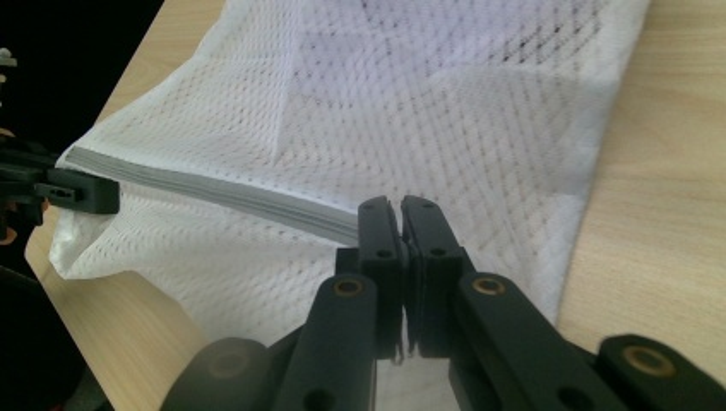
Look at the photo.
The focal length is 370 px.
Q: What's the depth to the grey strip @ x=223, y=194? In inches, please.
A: about 7.0 inches
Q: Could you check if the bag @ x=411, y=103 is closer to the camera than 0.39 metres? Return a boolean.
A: true
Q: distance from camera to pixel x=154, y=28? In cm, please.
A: about 47.2 centimetres
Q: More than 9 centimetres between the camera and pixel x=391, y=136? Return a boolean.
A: true
